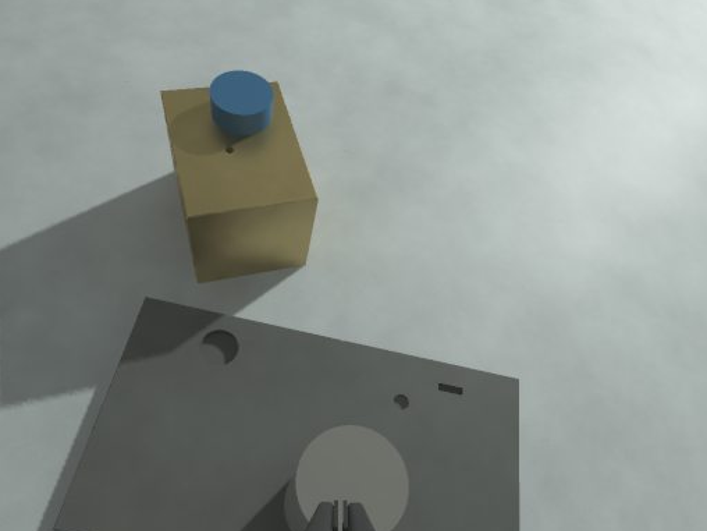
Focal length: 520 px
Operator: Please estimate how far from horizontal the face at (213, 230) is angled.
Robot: Around 90 degrees
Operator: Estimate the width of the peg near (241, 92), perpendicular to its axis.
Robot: Around 3.2 centimeters
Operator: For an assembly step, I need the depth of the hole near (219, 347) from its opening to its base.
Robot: Around 0.6 centimeters
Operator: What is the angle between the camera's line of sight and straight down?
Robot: Around 34 degrees
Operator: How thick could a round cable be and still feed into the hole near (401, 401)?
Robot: Around 0.8 centimeters
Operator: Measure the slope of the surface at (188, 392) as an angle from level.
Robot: Around 0 degrees
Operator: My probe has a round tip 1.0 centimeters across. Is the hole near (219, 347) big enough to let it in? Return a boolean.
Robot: True
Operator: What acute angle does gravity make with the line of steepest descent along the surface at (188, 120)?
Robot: Around 90 degrees
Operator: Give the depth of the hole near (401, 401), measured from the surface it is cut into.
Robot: Around 0.3 centimeters
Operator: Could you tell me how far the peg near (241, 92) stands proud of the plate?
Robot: Around 1.4 centimeters
